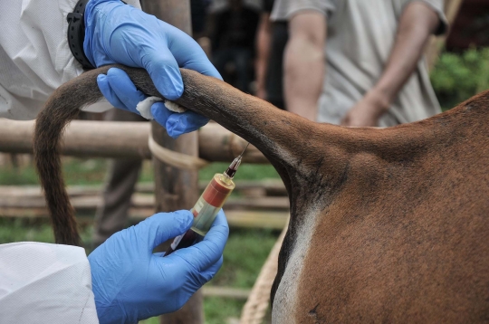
Would the syringe at (208, 206) make it through a 0.04 m-wide passage? yes
